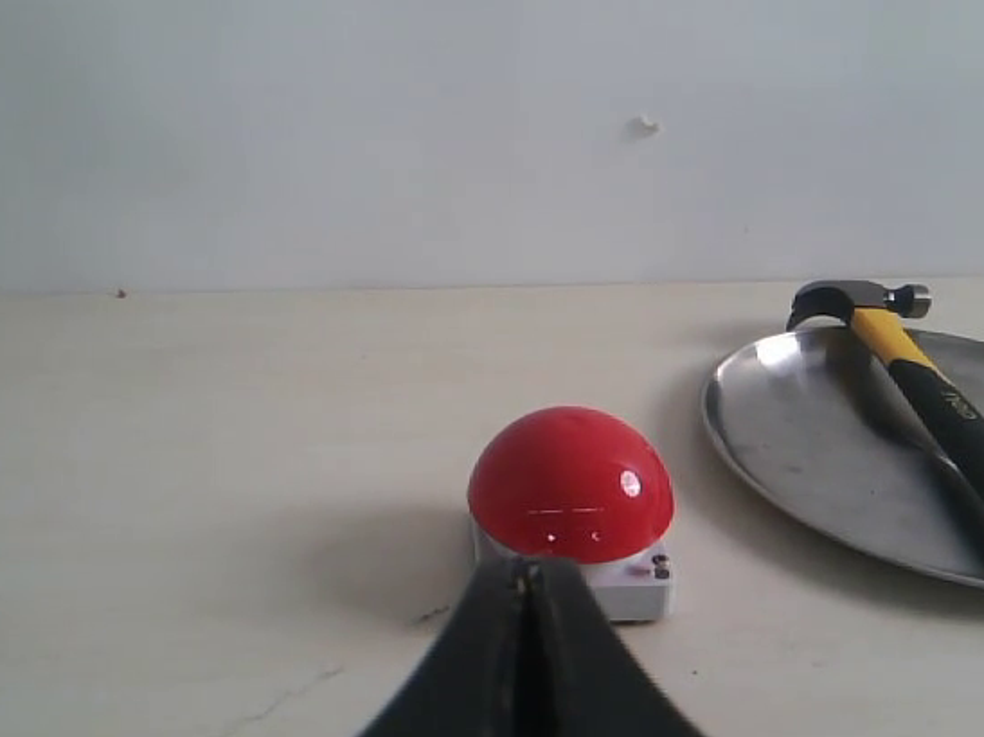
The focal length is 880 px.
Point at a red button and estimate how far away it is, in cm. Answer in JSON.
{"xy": [571, 482], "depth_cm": 34.5}
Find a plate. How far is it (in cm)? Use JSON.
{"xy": [810, 448], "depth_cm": 49.4}
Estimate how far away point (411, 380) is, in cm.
56.4
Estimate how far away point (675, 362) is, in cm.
58.8
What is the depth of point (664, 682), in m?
0.351
